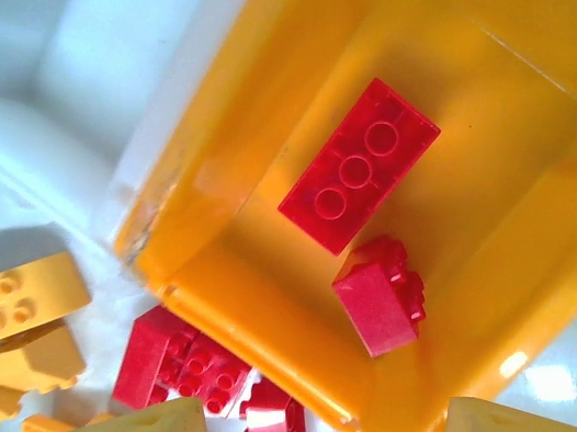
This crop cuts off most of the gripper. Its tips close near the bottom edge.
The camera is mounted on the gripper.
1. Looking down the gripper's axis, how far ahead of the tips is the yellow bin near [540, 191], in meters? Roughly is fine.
0.10
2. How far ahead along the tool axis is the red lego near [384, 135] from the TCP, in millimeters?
98
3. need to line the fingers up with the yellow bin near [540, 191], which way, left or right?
right
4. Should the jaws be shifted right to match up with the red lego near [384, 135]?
Yes.
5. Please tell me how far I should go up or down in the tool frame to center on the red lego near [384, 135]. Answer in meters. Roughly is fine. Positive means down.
-0.04
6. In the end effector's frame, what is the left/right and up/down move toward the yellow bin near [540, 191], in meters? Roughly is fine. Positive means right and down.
0.09, -0.02
